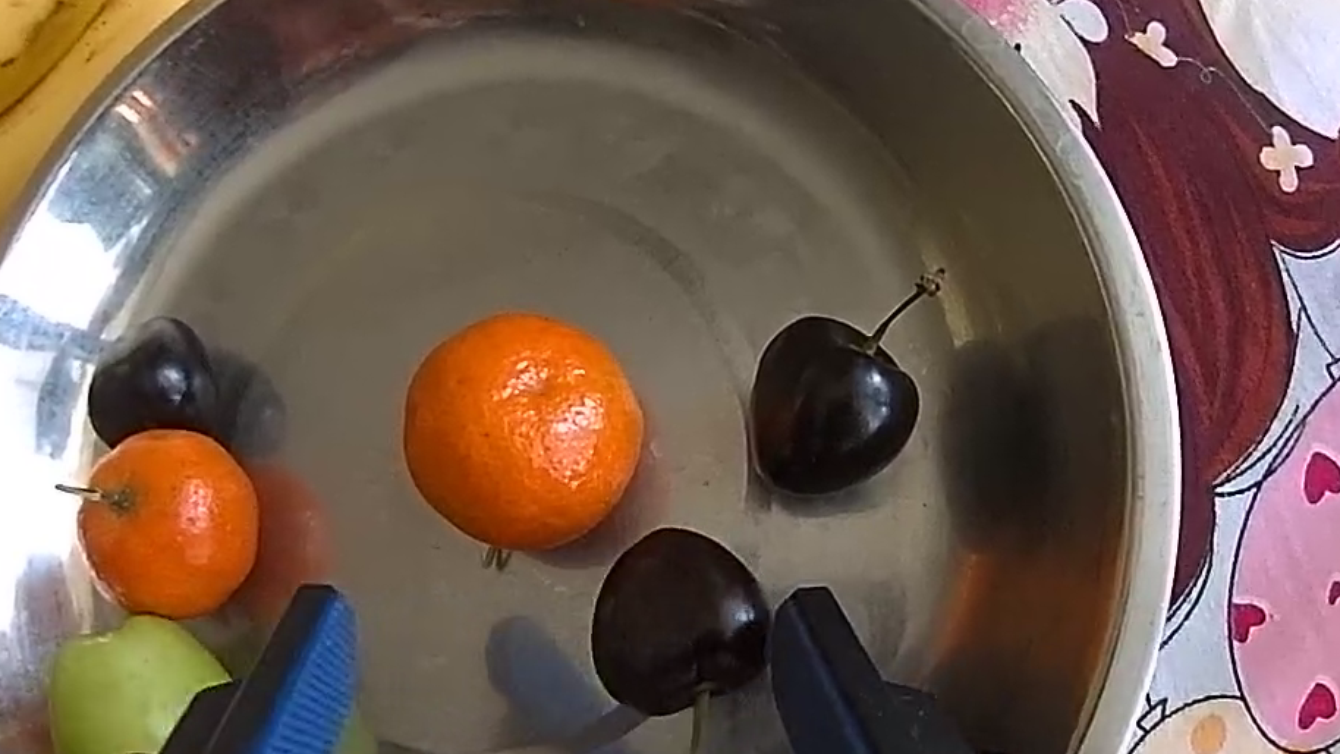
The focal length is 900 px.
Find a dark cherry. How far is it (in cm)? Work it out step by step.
Pixel: (679, 624)
Endpoints: (591, 656), (758, 582)
Size in the image = sqrt((758 - 591)^2 + (656 - 582)^2) = 183 px
Physical size: about 2.7 cm
Distance = focal length * physical size / size in the image = 900 * 2.7 / 183 = 13.3 cm
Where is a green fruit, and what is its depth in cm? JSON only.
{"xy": [129, 697], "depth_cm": 13.4}
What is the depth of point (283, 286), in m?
0.191
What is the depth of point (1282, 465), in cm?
12.0
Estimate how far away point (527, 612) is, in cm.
15.4
